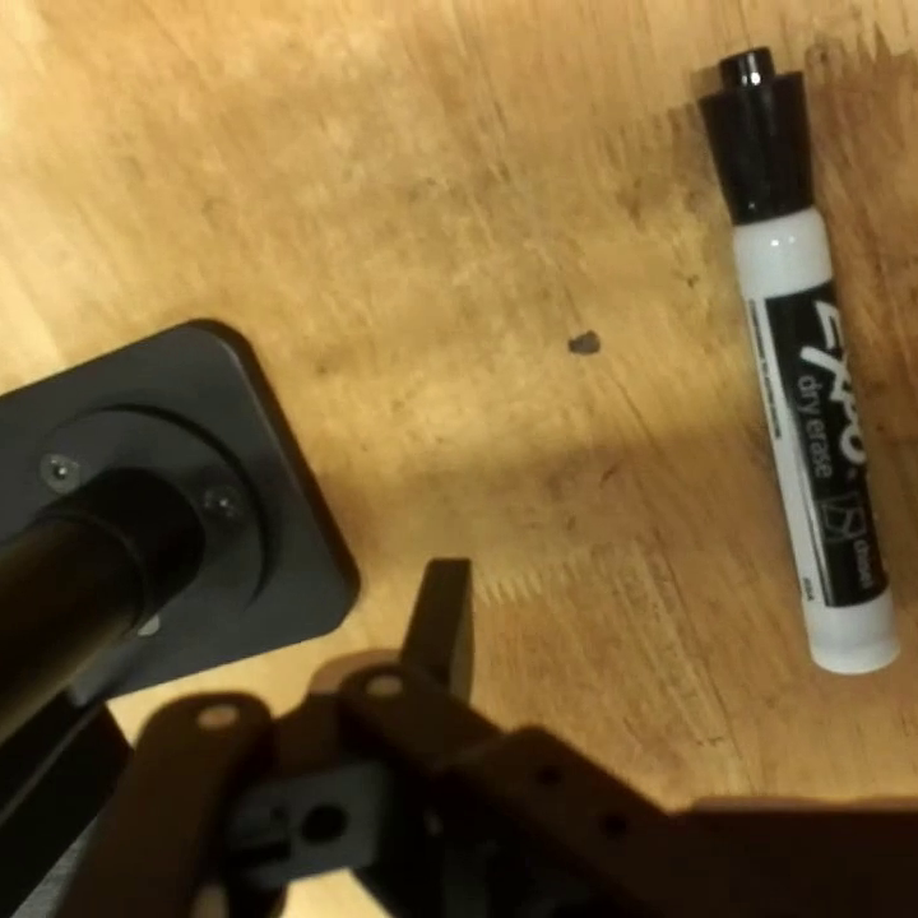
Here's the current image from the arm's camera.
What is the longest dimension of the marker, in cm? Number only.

12.1

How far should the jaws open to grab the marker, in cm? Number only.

1.6

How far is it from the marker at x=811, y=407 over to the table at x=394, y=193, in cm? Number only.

9.2

